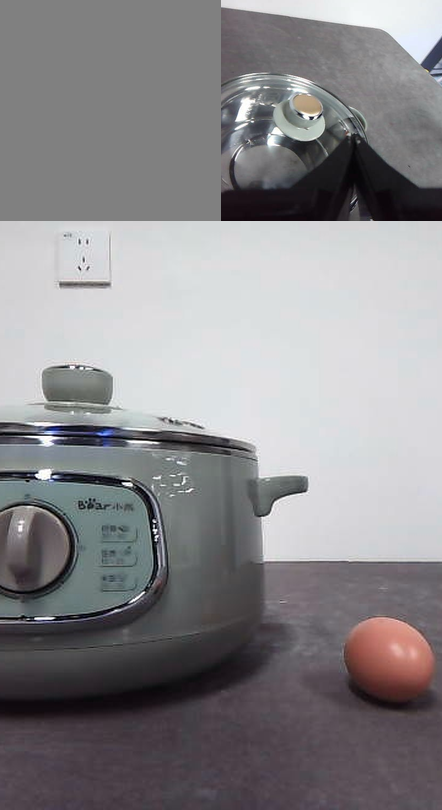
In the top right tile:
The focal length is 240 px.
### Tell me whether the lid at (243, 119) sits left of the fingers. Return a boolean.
True

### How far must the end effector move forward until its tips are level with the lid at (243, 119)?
22.7 cm.

